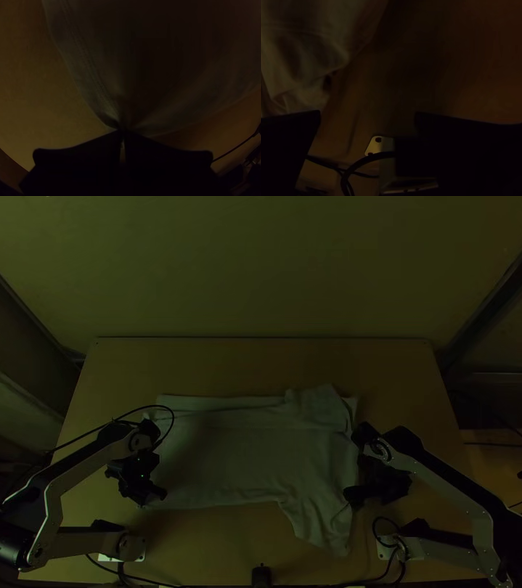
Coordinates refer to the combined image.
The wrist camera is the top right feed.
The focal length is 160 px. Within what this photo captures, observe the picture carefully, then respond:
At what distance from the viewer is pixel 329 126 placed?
17.2cm

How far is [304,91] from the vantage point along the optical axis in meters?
0.125

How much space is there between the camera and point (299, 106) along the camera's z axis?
0.145 meters

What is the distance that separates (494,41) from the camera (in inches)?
4.56

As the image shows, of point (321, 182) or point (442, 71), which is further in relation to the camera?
point (321, 182)

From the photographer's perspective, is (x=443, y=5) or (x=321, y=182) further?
(x=321, y=182)

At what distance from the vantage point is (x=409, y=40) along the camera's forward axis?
11.3 centimetres

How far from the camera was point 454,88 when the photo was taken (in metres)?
0.146

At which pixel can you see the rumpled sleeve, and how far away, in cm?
(283, 68), 9.9 cm

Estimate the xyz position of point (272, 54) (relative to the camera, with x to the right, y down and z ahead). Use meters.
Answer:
(-0.094, -0.032, 0.092)

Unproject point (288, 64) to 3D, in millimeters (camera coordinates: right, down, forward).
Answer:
(-79, -24, 98)

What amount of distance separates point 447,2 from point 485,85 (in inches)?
3.88

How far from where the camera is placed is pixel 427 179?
15.7 centimetres

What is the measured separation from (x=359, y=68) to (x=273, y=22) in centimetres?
8.2

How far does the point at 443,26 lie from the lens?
10.7 cm

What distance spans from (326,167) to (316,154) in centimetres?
5.6

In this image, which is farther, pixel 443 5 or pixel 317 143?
pixel 317 143

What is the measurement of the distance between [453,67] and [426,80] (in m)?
0.028
